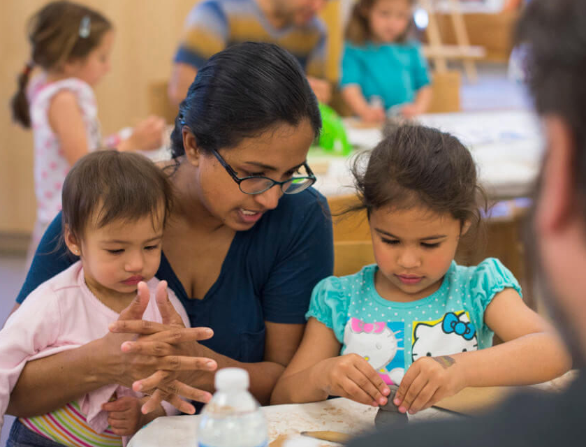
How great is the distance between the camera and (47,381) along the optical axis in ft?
4.56

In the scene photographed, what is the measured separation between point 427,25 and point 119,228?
25.9ft

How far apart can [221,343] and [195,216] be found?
0.29 meters

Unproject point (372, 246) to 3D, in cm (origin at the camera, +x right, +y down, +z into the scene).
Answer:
(18, 5, 165)

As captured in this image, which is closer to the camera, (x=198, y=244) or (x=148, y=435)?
(x=148, y=435)

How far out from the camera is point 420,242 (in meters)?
1.46

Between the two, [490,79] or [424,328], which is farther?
[490,79]

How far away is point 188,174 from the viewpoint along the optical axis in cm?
161

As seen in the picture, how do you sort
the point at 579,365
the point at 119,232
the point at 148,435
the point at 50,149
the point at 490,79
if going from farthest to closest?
the point at 490,79 > the point at 50,149 > the point at 119,232 > the point at 148,435 > the point at 579,365

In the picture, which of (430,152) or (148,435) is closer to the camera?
(148,435)

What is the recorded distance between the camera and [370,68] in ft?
13.5

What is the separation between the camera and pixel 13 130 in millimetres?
4718

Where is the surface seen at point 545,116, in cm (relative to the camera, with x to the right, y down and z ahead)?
(20, -8, 57)

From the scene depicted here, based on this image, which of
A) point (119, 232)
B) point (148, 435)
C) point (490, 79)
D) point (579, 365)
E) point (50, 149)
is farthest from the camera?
point (490, 79)

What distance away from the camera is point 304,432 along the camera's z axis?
1.21 metres

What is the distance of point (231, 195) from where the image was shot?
4.88 ft

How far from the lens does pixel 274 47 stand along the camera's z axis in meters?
1.50

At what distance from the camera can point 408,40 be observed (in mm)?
4202

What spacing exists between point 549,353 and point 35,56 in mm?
2493

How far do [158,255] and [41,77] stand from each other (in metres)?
1.96

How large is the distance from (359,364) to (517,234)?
6.36 ft

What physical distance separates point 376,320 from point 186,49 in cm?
220

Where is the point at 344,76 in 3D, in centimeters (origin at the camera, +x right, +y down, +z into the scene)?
(29, -83, 409)
